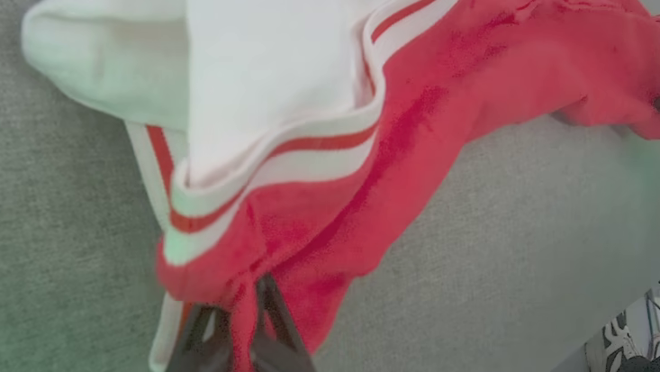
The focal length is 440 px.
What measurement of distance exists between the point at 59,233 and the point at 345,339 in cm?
10.2

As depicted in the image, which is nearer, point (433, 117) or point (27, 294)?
point (27, 294)

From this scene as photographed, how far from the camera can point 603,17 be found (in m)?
0.277

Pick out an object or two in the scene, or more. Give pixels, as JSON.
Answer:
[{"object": "pale shoe", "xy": [609, 348]}]

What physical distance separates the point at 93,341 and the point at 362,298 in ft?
0.311

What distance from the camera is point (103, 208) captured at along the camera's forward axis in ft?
0.351

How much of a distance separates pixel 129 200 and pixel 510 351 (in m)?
0.193

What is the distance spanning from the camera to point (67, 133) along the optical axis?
10.3cm

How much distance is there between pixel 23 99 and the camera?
0.098 metres

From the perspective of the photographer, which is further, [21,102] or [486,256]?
[486,256]

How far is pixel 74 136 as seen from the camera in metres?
0.104

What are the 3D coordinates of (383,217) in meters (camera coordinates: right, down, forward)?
(0.018, 0.011, 0.155)

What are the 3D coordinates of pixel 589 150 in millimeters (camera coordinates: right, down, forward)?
(160, -21, 306)

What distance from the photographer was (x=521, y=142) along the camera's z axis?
25.3cm

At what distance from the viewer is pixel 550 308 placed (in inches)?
9.90

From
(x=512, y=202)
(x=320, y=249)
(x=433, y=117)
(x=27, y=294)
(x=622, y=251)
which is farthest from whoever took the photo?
(x=622, y=251)

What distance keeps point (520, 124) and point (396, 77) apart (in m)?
0.109

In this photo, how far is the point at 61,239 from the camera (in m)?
0.100
